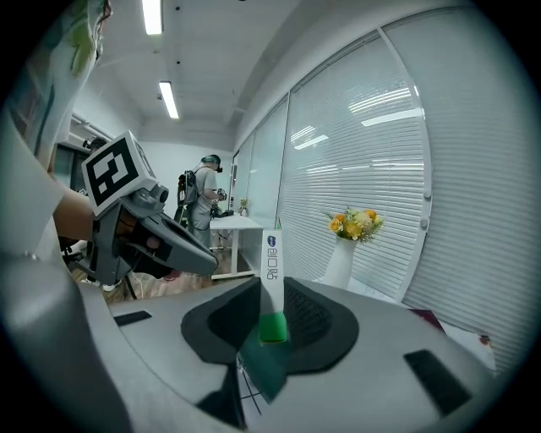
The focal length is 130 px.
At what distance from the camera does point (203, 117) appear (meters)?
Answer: Approximately 3.158 meters
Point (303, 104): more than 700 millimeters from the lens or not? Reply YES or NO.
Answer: YES
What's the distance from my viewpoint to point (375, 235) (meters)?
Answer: Approximately 0.496 meters
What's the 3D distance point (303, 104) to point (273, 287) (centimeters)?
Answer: Approximately 146.7 centimeters
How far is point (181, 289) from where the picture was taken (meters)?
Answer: Approximately 1.213 meters
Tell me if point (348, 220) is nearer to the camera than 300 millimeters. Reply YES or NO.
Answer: NO
